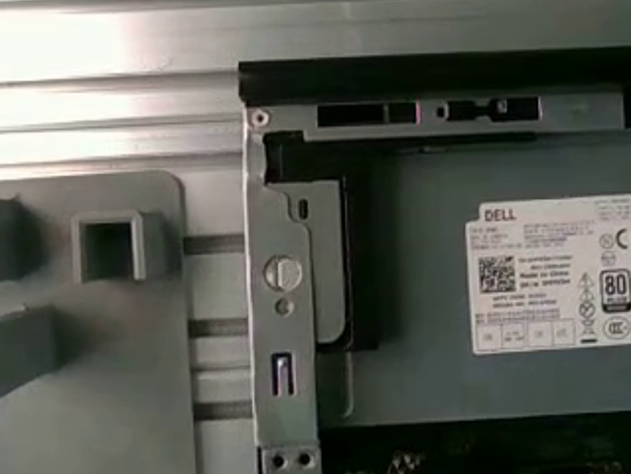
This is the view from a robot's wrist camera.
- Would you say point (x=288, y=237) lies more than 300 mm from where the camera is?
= no
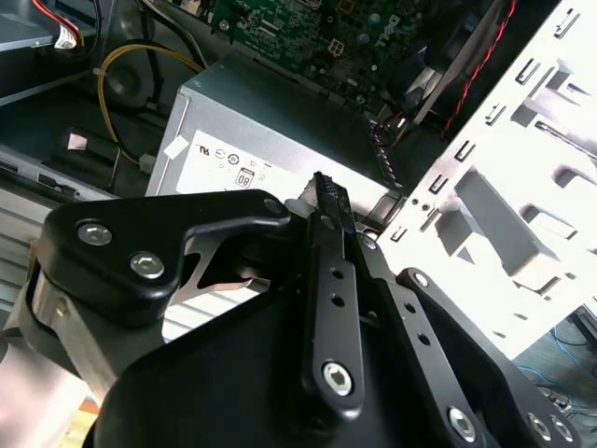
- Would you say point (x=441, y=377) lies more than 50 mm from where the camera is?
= yes
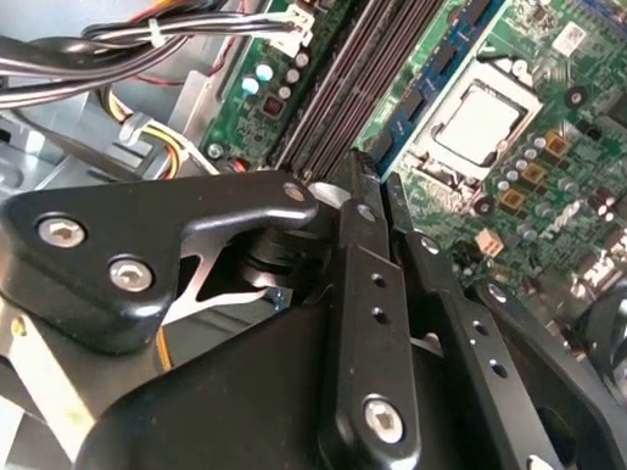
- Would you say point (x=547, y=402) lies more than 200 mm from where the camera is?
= no
